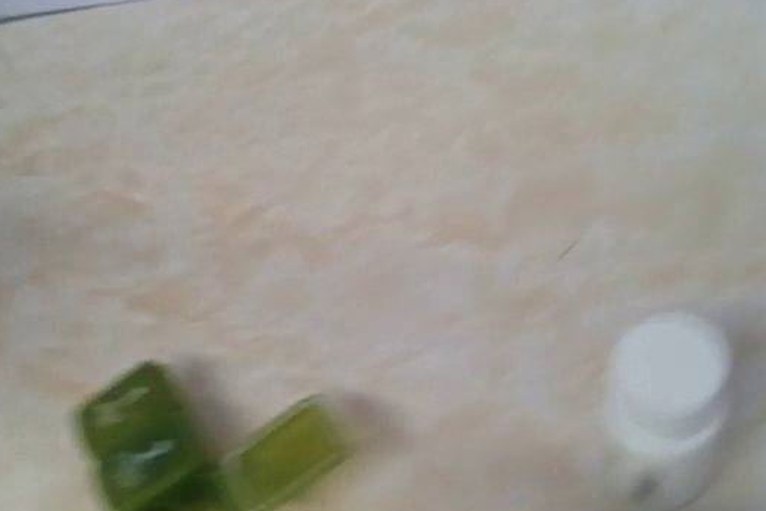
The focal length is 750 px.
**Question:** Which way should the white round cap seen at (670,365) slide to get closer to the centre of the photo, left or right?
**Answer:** Left.

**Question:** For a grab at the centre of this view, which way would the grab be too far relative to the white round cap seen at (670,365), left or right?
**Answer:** Left.

